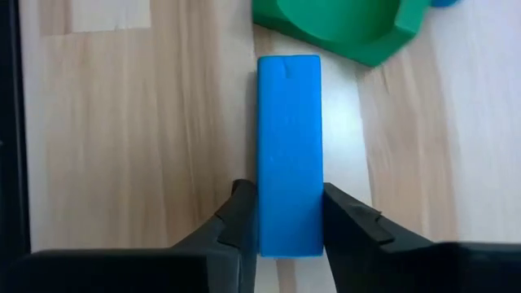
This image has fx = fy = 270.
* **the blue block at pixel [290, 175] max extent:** 7 cm
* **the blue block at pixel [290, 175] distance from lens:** 10 cm
